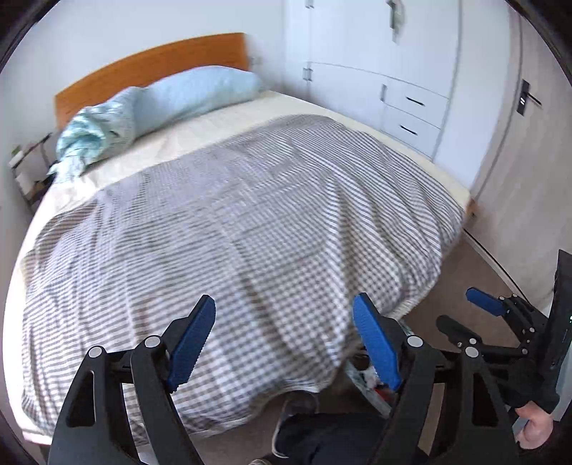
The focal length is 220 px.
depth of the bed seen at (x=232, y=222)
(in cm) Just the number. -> 47.8
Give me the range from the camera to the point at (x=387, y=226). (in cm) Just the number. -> 45.8
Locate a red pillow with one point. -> red pillow not found
